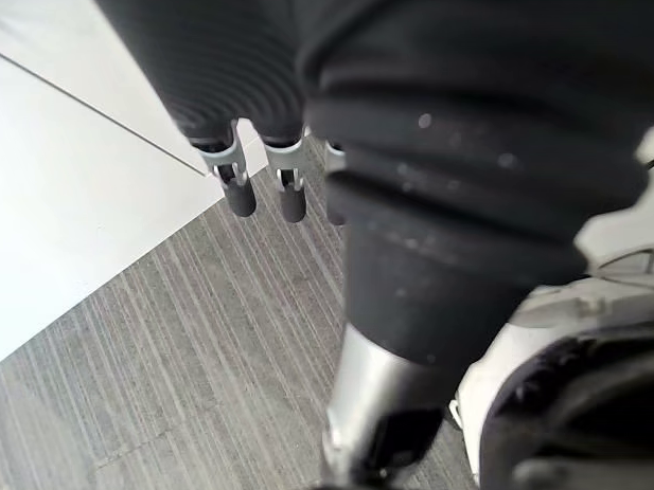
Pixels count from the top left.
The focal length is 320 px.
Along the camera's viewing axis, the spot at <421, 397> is 69 mm out.
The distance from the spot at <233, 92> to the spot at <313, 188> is 624 mm.
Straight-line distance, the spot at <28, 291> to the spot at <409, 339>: 945 mm.
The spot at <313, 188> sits 710 mm from the camera.
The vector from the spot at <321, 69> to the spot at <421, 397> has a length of 70 mm.
